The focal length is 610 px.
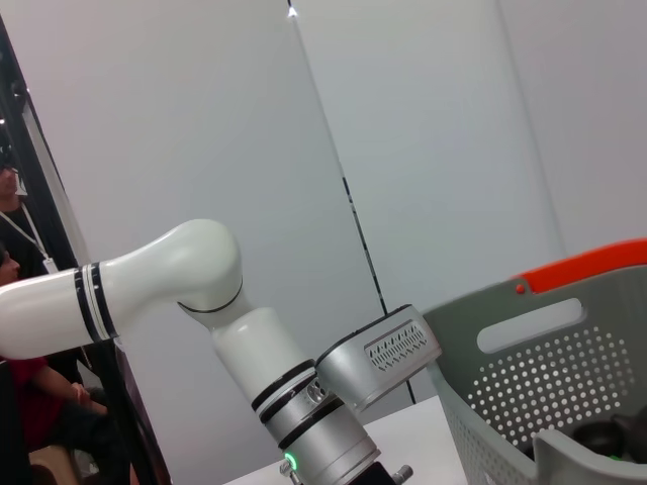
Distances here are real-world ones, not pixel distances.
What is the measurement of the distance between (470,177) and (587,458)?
661 millimetres

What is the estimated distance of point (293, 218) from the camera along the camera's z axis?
3.019ft

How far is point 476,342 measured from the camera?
603mm

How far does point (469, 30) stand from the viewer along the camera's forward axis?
868 mm

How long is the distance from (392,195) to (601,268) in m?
0.36

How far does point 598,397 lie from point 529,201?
360 mm

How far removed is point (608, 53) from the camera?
0.73m

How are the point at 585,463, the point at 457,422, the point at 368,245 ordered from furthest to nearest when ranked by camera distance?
the point at 368,245 > the point at 457,422 > the point at 585,463

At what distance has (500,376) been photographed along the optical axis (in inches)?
23.99

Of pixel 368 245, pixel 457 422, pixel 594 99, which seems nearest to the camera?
pixel 457 422

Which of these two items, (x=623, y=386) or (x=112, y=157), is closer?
(x=623, y=386)

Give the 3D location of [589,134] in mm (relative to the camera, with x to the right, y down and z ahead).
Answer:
(335, -144, 796)

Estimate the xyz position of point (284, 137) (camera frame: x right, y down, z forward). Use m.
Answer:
(-0.067, -0.161, 0.907)

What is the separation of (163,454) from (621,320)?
673mm

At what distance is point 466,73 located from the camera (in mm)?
878

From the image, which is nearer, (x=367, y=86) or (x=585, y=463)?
(x=585, y=463)

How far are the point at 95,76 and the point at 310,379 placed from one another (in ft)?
2.07

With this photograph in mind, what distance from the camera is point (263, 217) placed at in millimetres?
916

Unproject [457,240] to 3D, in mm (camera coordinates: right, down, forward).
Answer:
(193, -8, 926)

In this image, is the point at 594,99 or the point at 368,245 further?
the point at 368,245

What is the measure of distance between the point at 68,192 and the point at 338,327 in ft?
1.46

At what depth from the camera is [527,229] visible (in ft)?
3.00

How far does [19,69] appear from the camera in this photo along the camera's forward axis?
2.868ft
